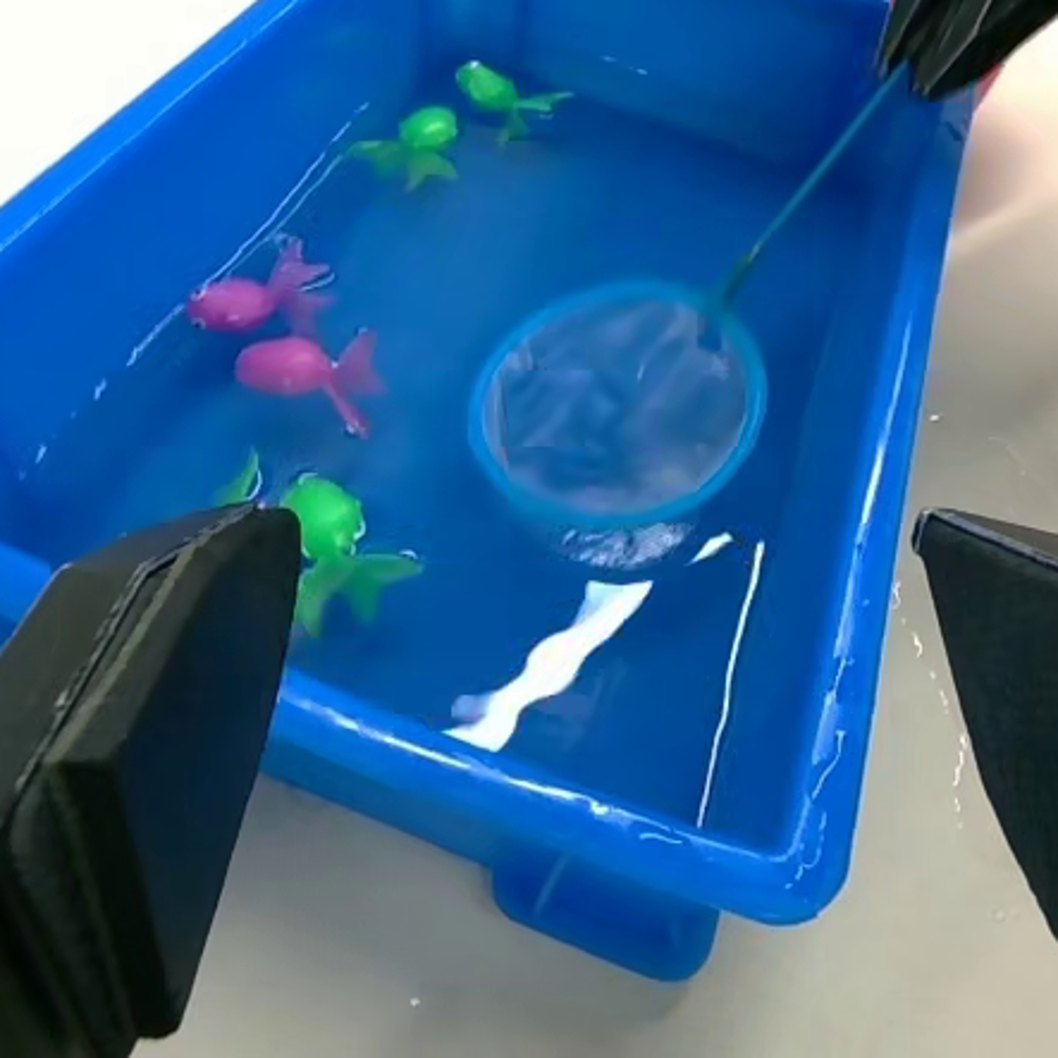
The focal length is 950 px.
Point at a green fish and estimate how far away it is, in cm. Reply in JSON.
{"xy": [428, 132], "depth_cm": 30.2}
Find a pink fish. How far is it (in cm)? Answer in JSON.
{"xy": [290, 366], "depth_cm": 22.9}
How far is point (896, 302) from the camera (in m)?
0.214
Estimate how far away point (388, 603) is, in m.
0.209
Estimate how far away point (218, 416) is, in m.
0.231
